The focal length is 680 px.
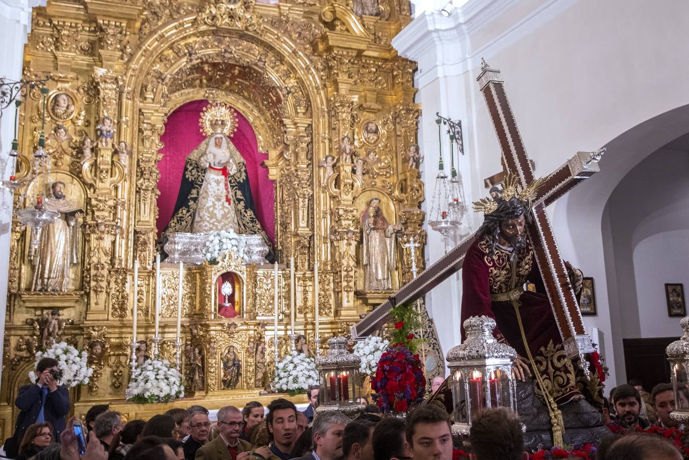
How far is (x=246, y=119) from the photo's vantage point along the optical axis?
13.4 metres

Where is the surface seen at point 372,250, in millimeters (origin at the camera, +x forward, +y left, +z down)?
(12250, -497, 373)

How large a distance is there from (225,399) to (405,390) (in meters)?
6.18

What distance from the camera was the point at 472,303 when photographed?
4289 mm

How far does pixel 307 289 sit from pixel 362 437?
8.68 meters

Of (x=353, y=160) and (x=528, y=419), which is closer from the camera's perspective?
(x=528, y=419)

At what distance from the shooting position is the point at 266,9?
1267 cm

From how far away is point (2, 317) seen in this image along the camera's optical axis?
8.98 meters

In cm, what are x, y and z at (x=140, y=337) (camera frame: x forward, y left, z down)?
(1088, 327, 172)

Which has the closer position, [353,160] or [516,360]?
[516,360]

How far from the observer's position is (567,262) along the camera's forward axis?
5.02 meters

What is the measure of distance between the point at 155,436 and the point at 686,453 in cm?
284

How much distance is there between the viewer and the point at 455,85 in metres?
11.2

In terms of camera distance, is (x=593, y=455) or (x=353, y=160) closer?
(x=593, y=455)

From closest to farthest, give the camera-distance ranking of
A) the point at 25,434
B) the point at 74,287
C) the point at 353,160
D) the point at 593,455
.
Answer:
the point at 593,455 < the point at 25,434 < the point at 74,287 < the point at 353,160

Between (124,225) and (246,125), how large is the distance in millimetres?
3597

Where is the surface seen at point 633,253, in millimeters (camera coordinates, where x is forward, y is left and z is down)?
(11266, -4792, 394)

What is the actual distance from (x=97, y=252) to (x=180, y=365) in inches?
85.9

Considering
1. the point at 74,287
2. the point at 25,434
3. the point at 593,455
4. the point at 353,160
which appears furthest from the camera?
the point at 353,160

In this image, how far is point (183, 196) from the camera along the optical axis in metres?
12.8

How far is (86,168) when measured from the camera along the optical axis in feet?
35.7

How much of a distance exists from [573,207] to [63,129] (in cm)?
794

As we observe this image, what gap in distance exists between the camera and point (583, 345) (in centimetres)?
420
